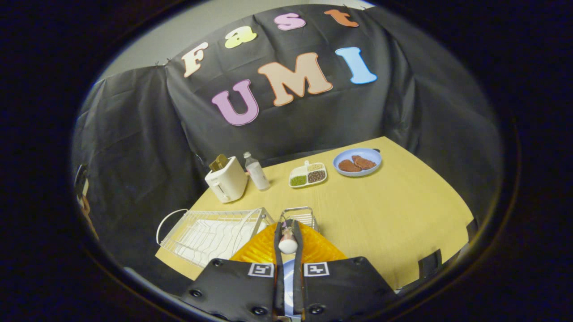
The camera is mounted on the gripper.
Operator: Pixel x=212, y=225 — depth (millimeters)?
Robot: About 472 millimeters
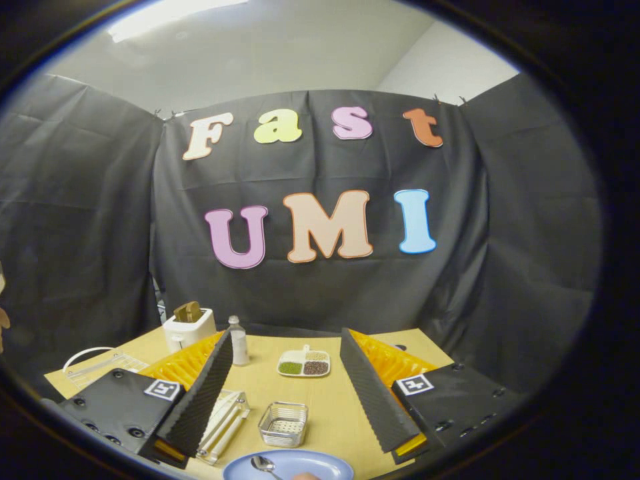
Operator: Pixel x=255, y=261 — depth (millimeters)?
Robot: About 895 millimeters
